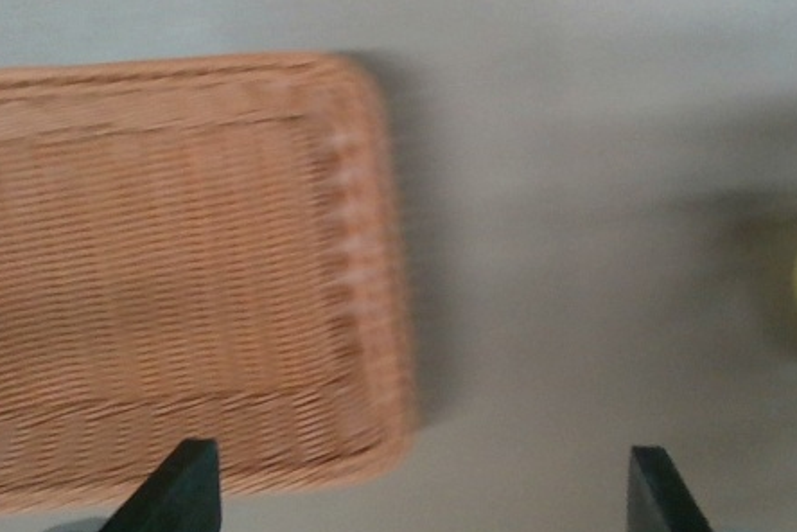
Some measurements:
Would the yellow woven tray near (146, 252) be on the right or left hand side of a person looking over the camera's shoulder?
left

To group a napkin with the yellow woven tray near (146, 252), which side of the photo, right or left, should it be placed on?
left

